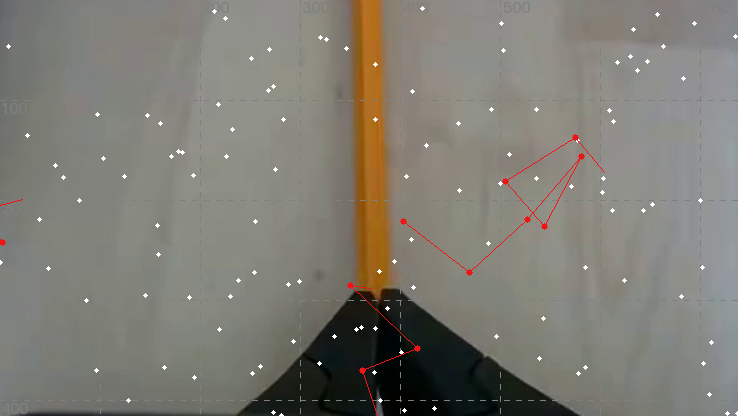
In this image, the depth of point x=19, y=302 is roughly 90 millimeters.
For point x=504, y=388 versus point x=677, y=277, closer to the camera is point x=504, y=388.
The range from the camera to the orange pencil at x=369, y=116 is 102 millimeters.
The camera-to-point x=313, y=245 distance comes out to 96 millimeters.
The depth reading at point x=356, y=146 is 101 millimeters.
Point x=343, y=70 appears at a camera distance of 105 millimeters.
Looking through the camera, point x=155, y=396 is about 88 millimeters away.
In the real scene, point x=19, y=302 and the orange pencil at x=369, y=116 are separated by 76 millimeters, point to point.
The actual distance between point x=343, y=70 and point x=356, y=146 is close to 16 millimeters.
